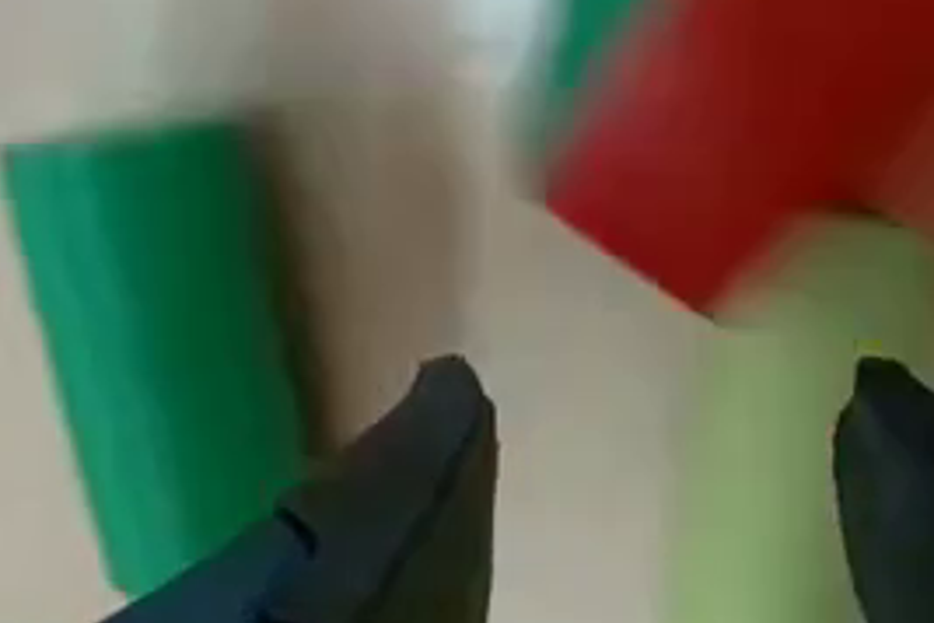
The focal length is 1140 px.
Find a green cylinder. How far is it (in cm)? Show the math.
Location: (138, 201)
Endpoints: (52, 375), (283, 316)
Apparent span = √((283 − 52)² + (375 − 316)²) = 238 px
Physical span ≈ 3.1 cm
Distance = focal length × physical span / apparent span = 1140 × 3.1 / 238 = 14.8 cm
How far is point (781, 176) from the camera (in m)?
0.107
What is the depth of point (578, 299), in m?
0.159
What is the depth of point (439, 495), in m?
0.076
